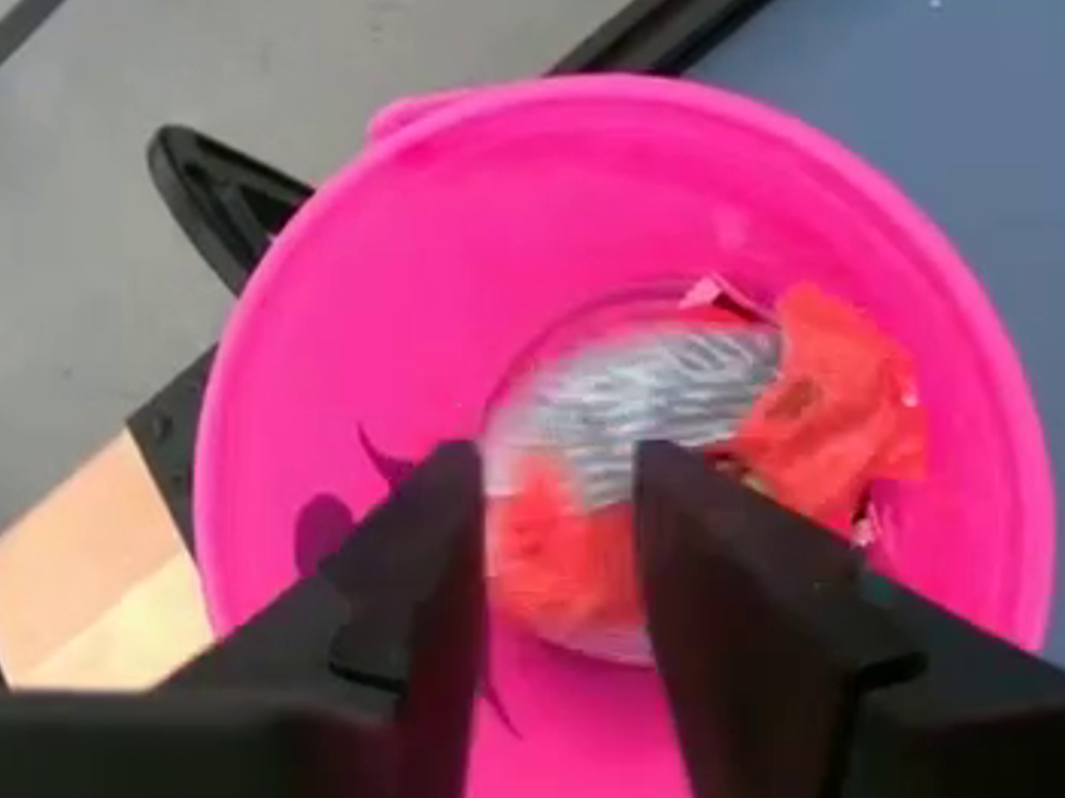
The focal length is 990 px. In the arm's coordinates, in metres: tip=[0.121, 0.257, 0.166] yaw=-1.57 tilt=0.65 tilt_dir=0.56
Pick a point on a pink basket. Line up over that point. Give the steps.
Pink basket: pixel (544, 198)
Spot straight below the gripper: (746, 510)
Offset right in the image: about -0.026 m
Offset up in the image: about 0.063 m
Image right, in the arm's axes = (cos(yaw), sin(yaw)) = (cos(-1.57), sin(-1.57)) = (0.001, -1.000)
Image up, in the arm's axes = (-sin(yaw), cos(yaw)) = (1.000, 0.001)
Move = offset right * image right + offset up * image up = -0.026 * (0.001, -1.000) + 0.063 * (1.000, 0.001) = (0.063, 0.026) m
Goal = tip + move = (0.121, 0.257) + (0.063, 0.026) = (0.184, 0.283) m
Distance to move = sqrt(0.063^2 + 0.026^2) = 0.068 m
Lined up already (within 0.02 m)? 0.068 >= 0.02, so no
